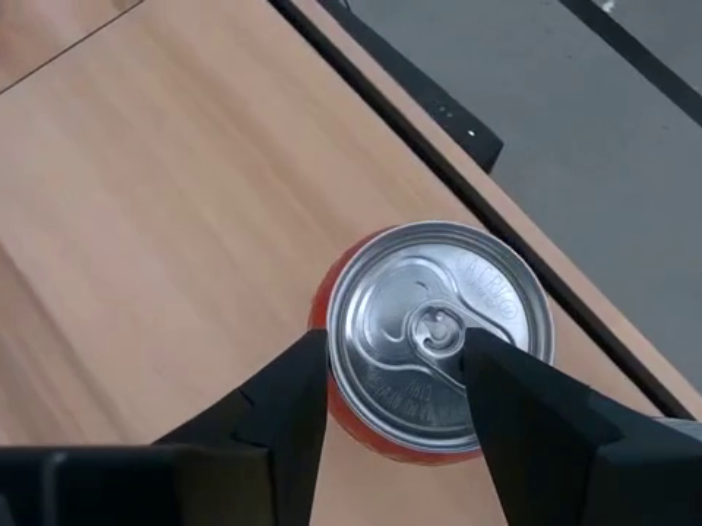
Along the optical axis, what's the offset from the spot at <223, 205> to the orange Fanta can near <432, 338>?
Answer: -13.1 centimetres
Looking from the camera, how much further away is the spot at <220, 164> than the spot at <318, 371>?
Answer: 16.3 centimetres
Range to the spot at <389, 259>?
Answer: 11.7 centimetres
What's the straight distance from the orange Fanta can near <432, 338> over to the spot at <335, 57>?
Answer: 22.9 centimetres
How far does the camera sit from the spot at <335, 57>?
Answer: 29.0 centimetres
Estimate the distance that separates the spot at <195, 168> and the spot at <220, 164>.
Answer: 1.3 centimetres
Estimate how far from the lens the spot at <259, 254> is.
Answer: 23.9 centimetres
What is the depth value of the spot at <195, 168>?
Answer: 24.8 centimetres
